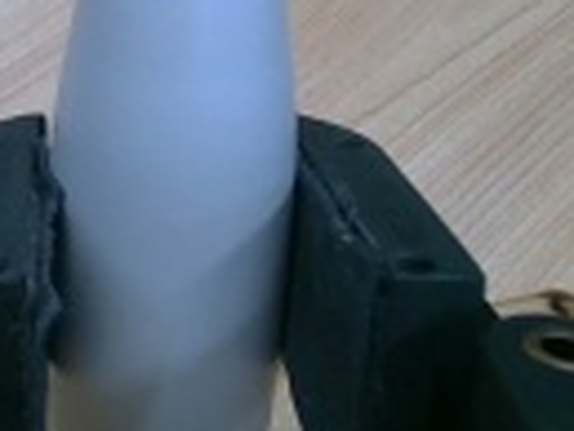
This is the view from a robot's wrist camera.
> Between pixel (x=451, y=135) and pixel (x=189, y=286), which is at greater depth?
Pixel (x=451, y=135)
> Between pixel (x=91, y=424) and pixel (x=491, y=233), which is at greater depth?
Pixel (x=491, y=233)
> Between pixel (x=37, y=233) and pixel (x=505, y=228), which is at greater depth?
Pixel (x=505, y=228)
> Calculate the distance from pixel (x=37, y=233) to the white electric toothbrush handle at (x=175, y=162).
Approx. 14 mm
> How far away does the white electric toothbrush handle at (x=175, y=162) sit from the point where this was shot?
Approx. 86 mm
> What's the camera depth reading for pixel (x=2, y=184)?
Approx. 86 mm
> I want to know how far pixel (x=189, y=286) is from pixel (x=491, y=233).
Approx. 167 mm
